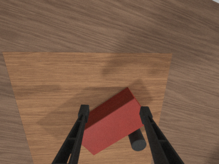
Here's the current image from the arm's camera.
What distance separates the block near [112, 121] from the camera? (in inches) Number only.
7.2
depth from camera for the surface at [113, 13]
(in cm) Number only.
17.2
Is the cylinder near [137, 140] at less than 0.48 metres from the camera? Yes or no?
Yes
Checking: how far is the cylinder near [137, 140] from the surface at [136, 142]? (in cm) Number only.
0.4
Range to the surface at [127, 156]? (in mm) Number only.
273
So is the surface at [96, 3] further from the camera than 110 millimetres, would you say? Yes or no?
Yes
